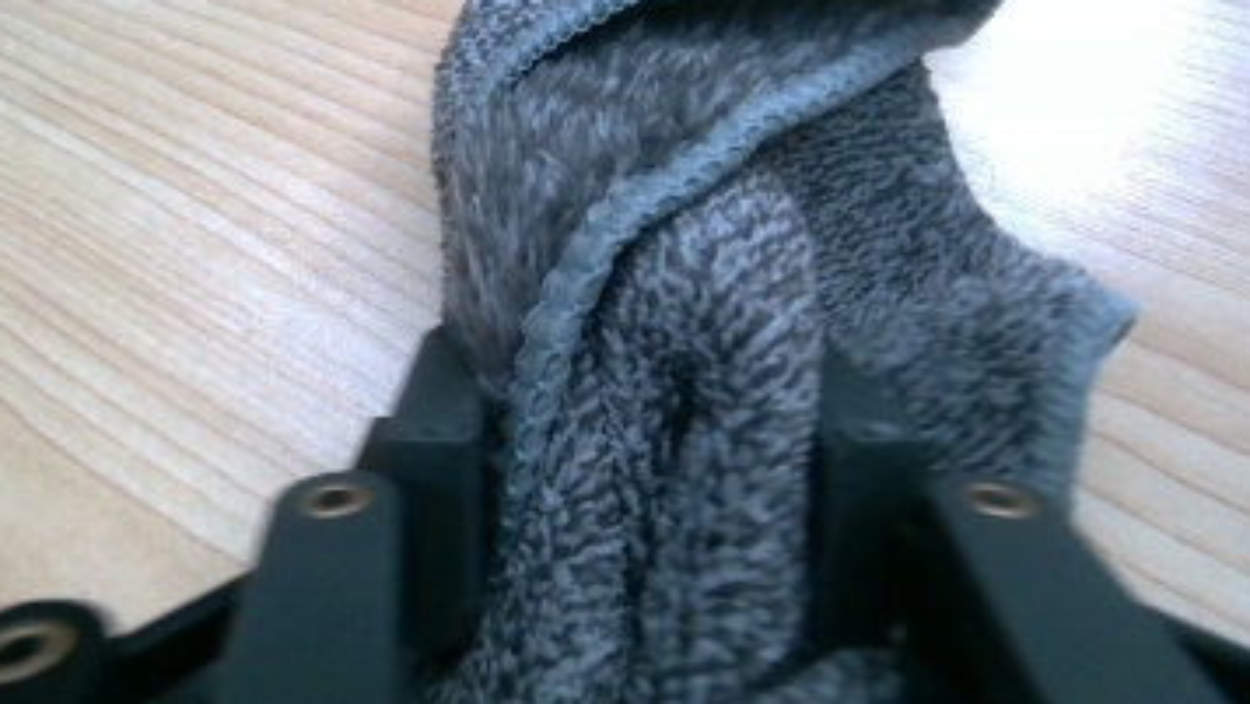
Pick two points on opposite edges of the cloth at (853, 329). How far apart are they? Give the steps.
True span: about 8.2 cm
Edge pixels: (449, 323), (1121, 334)
Span in the image = sqrt((1121 - 449)^2 + (334 - 323)^2) = 672 px
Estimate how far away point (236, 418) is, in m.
0.116
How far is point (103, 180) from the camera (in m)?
0.141
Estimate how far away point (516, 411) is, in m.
0.080
